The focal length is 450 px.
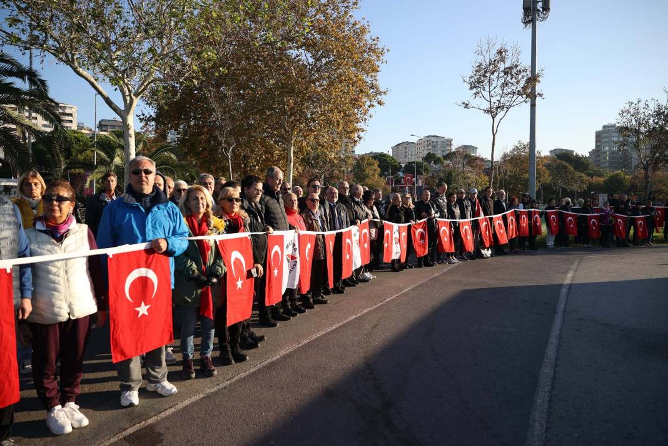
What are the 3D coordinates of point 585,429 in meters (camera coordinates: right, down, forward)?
(1.99, 1.63, 3.56)

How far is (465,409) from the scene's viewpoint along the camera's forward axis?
390cm

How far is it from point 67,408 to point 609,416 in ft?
14.7

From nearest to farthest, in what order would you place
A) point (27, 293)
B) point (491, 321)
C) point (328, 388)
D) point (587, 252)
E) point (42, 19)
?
point (27, 293) < point (328, 388) < point (491, 321) < point (42, 19) < point (587, 252)

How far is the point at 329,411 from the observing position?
386cm

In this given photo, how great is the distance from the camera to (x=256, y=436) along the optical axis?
11.3 feet

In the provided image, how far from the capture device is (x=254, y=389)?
170 inches

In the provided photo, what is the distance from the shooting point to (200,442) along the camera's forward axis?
11.1 feet

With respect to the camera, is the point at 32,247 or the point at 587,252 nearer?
the point at 32,247

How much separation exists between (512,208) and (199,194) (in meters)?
14.0

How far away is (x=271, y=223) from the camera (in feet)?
21.2

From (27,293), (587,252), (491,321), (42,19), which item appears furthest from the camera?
(587,252)

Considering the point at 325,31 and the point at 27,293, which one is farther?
the point at 325,31

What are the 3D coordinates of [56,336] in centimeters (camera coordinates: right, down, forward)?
(-221, 90, 359)

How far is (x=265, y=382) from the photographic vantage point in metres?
4.48

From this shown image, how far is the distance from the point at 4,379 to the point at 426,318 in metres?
5.28

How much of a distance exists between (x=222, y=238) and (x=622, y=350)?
493cm

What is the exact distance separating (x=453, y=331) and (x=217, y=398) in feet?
11.2

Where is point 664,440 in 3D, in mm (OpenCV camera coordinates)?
(2487, 1636, 3383)

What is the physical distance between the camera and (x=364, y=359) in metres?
5.09

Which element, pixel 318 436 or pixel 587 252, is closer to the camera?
pixel 318 436

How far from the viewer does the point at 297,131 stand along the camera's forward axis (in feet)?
74.9

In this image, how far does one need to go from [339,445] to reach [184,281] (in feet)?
7.25
